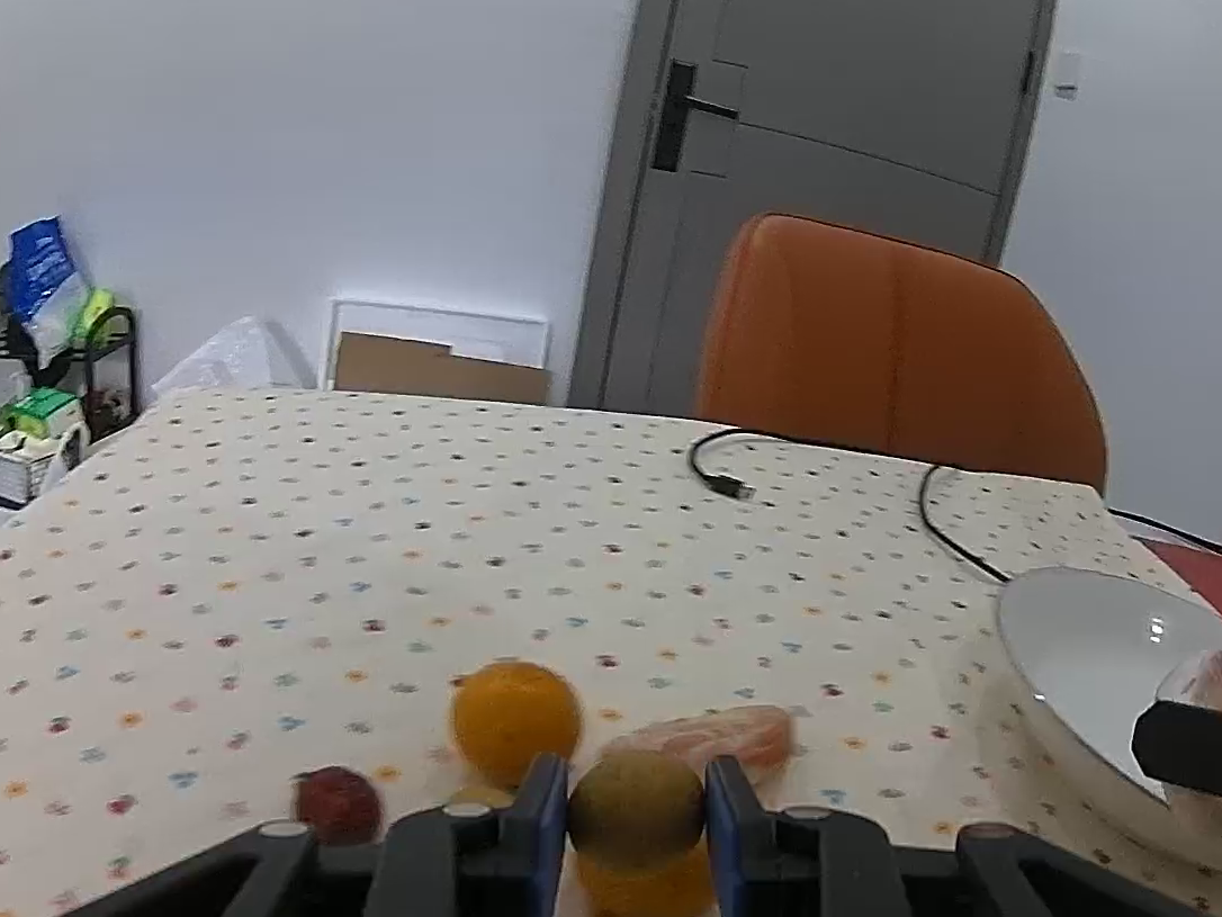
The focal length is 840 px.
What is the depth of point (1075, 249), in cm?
139.7
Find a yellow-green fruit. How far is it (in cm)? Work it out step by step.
Pixel: (634, 808)
Endpoints: (635, 752), (635, 870)
Size in pixels = 870 - 752 = 118 px
Actual size ≈ 2.0 cm
Depth = focal length * actual size / size in pixels = 840 * 2.0 / 118 = 14.2 cm
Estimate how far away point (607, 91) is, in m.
1.472
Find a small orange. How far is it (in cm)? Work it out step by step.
Pixel: (514, 711)
Endpoints: (461, 748), (570, 688)
Size in pixels = sqrt((570 - 461)^2 + (748 - 688)^2) = 124 px
Actual size ≈ 3.7 cm
Depth = focal length * actual size / size in pixels = 840 * 3.7 / 124 = 25.1 cm
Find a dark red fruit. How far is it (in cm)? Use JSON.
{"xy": [340, 802], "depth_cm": 20.4}
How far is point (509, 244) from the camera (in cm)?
160.9
